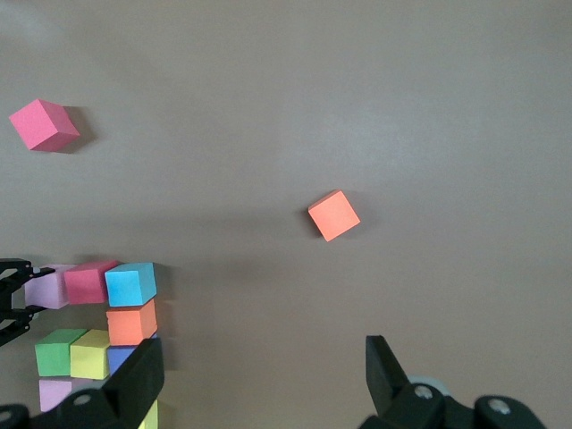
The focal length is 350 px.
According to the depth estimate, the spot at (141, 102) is 601 mm from the camera.
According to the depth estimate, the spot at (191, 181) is 614 mm from the camera.
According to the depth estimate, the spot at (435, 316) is 623 mm from the camera.
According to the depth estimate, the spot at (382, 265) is 616 mm from the camera.
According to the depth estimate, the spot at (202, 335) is 649 mm from the camera.
